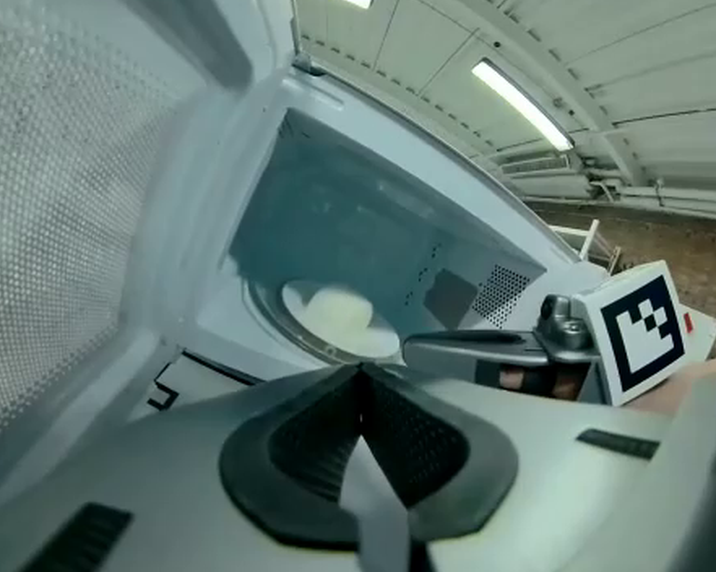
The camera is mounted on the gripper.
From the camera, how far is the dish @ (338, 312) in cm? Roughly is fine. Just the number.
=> 27
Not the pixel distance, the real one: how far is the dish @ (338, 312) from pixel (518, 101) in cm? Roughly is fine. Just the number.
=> 249
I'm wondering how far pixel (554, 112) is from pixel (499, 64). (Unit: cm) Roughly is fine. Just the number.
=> 81
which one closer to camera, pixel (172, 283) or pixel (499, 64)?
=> pixel (172, 283)
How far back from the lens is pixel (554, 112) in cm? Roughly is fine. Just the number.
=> 176
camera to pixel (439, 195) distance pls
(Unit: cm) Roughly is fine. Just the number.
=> 17
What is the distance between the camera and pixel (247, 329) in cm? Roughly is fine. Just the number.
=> 21
